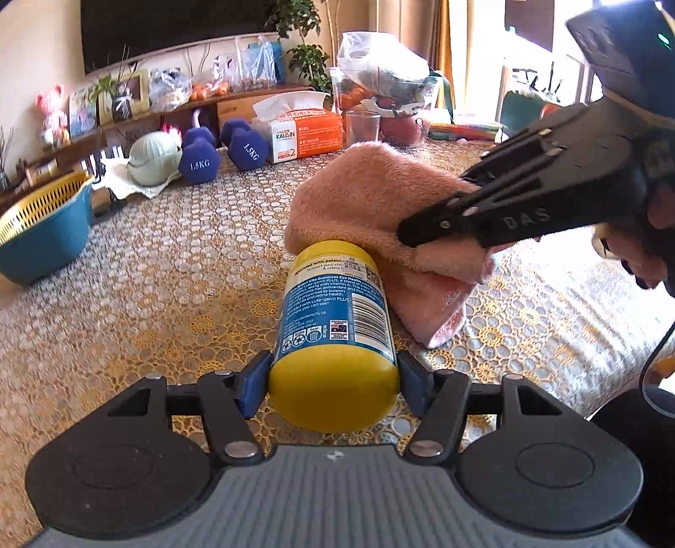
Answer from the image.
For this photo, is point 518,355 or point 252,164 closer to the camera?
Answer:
Point 518,355.
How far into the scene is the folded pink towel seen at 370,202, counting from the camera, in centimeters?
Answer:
19.4cm.
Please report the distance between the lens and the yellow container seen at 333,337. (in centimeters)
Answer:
12.5cm.
